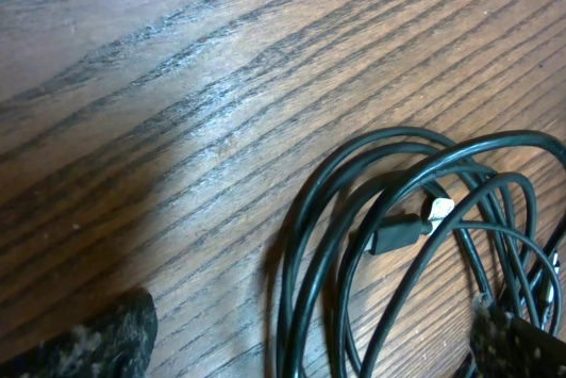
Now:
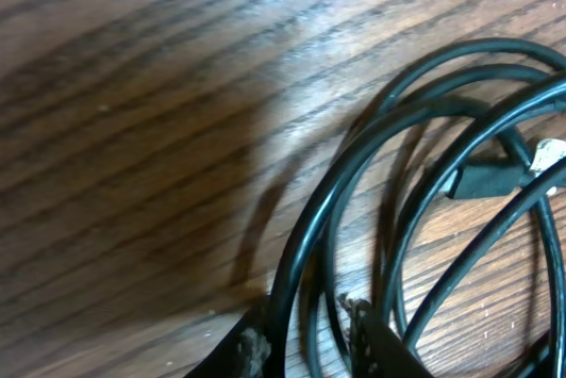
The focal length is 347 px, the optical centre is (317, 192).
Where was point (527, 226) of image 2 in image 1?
[438, 259]
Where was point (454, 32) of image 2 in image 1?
[354, 125]
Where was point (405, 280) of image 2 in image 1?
[352, 322]
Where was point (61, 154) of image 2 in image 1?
[37, 272]
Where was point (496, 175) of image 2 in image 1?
[402, 230]
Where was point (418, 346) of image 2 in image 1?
out of view
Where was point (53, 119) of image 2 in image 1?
[30, 243]
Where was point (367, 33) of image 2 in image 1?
[289, 136]
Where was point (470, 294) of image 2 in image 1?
[406, 324]
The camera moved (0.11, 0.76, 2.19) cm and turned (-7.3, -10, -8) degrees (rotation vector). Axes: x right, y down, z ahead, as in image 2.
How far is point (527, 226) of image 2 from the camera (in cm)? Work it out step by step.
Same point in image 1: (438, 259)
Lens distortion: small
With the camera's turn undone = (438, 259) rotated by (7.3, 10, 8) degrees = (499, 239)
Shift in x = 499 − 527 = -28 px
Pixels from centre = 499 − 317 = 182 px
Depth = (focal length × move right − pixels from centre × move ahead) ÷ shift = (347 × 0.11 − 182 × 2.19) ÷ (-28) = (38.17 − 398.58) ÷ (-28) = -360.41 ÷ (-28) = 12.9 cm
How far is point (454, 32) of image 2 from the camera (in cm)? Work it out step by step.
Same point in image 1: (354, 125)
Lens distortion: small
With the camera's turn undone = (354, 125) rotated by (7.3, 10, 8) degrees = (432, 85)
Shift in y = 85 − 32 = 53 px
Pixels from centre = 85 − 192 = -107 px
Depth = (focal length × move down − pixels from centre × move ahead) ÷ shift = (347 × 0.76 − (-107) × 2.19) ÷ 53 = (263.72 − (-234.33)) ÷ 53 = 498.05 ÷ 53 = 9.4 cm
